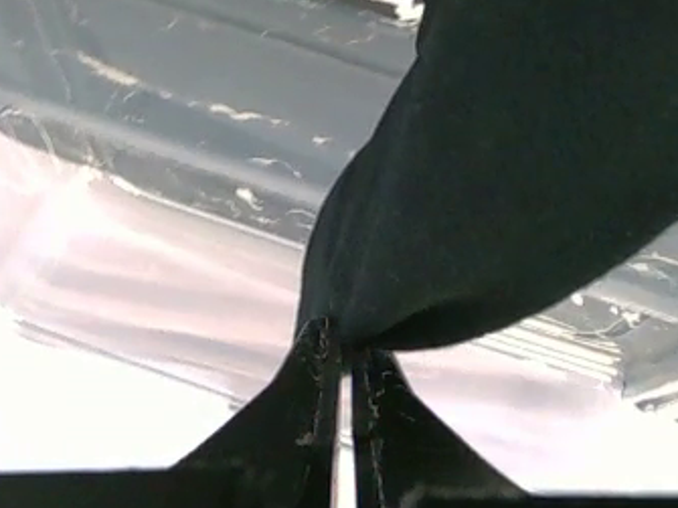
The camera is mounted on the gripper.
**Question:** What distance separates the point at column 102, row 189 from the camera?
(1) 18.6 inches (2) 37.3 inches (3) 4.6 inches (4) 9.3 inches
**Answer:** 1

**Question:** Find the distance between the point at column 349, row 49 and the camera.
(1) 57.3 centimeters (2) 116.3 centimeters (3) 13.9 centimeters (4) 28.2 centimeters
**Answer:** 4

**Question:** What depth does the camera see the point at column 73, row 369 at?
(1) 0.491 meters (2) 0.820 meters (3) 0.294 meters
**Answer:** 1

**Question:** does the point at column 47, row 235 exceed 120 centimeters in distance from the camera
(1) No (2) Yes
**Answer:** 1

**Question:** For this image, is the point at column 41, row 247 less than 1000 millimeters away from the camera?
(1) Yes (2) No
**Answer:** 1

